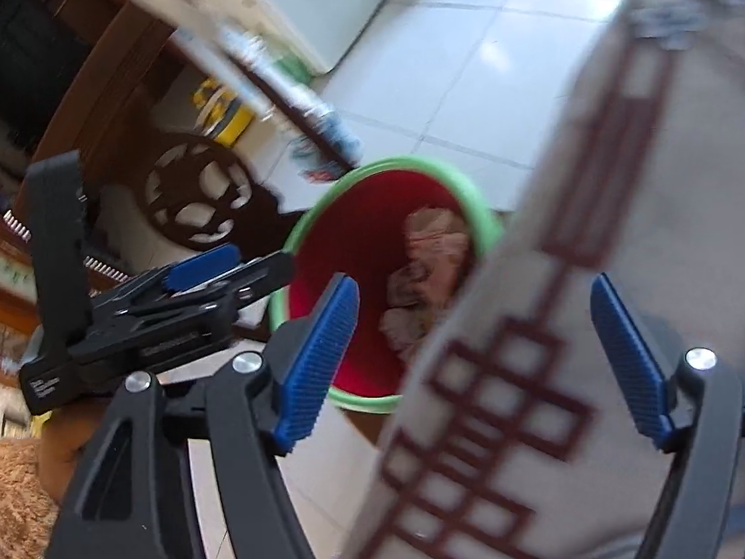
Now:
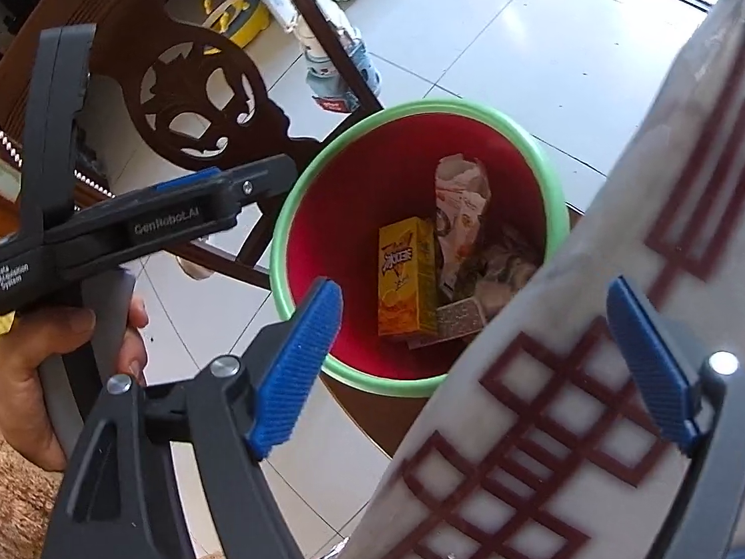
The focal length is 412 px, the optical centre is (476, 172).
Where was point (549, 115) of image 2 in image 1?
[533, 143]
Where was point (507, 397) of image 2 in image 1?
[446, 392]
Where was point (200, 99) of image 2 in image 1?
[198, 193]
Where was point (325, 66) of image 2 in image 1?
[305, 143]
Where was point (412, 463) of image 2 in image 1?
[386, 456]
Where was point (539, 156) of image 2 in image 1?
[471, 194]
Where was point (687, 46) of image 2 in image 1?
[578, 61]
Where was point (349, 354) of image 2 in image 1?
[348, 385]
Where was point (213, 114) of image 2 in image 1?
[213, 202]
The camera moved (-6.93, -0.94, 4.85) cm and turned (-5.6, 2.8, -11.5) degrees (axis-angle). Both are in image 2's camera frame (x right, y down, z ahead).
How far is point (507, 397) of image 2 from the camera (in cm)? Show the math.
In image 1: (446, 392)
Lens distortion: too large to triangulate
Estimated depth ≈ 18.2 cm
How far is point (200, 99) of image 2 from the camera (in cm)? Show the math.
In image 1: (198, 193)
Lens distortion: too large to triangulate
Estimated depth ≈ 39.8 cm
